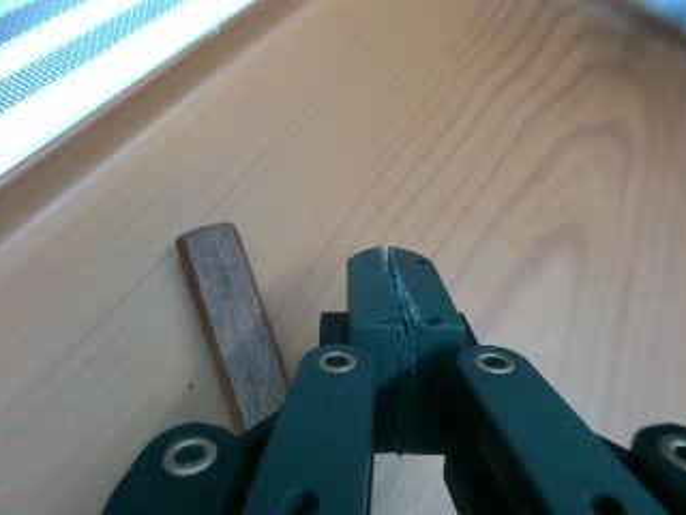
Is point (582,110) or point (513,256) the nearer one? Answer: Point (513,256)
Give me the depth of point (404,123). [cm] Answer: 17.5 cm
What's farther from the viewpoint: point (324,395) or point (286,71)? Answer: Point (286,71)
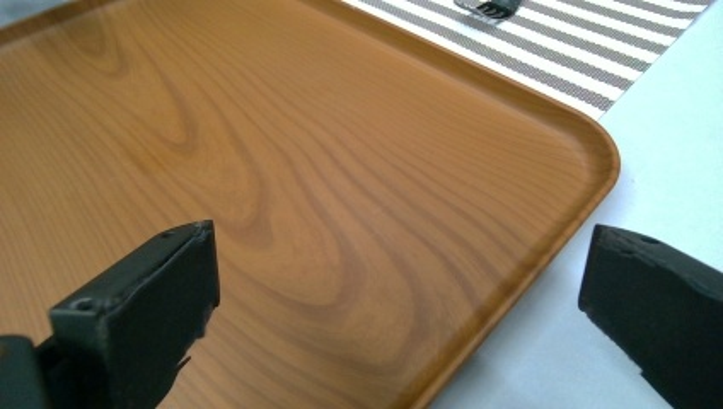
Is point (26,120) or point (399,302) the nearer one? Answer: Point (399,302)
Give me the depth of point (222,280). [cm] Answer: 15.1 cm
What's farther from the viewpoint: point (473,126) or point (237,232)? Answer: Point (473,126)
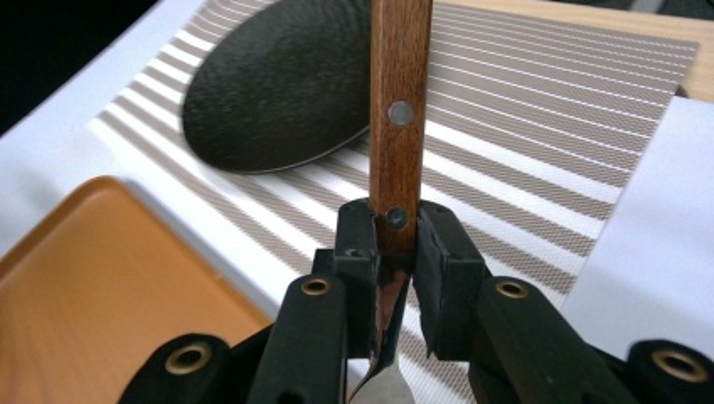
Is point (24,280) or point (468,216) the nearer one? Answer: Point (468,216)
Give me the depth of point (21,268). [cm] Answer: 29.8 cm
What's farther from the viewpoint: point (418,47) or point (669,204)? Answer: Point (669,204)
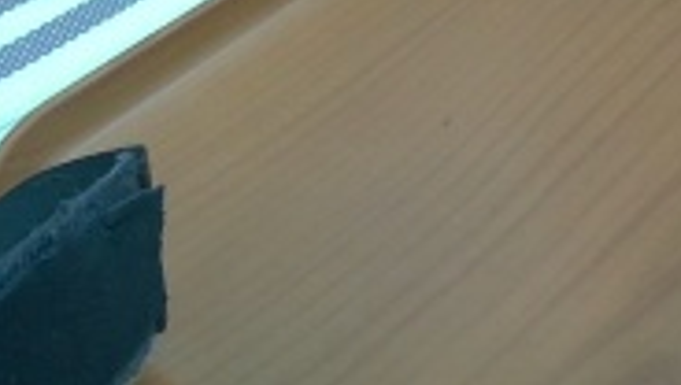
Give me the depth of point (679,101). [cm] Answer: 20.0 cm
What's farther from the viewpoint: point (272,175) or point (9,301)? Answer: Point (272,175)
